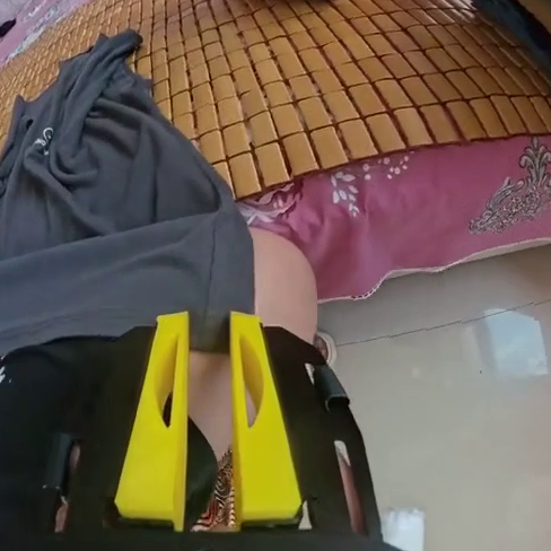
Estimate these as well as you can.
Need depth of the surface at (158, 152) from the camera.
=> About 24.0 cm.
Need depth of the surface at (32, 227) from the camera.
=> About 25.8 cm.
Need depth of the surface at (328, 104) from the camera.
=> About 22.9 cm.
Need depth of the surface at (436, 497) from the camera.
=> About 48.1 cm.
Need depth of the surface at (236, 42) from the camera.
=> About 28.3 cm.
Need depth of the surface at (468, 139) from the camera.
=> About 19.9 cm.
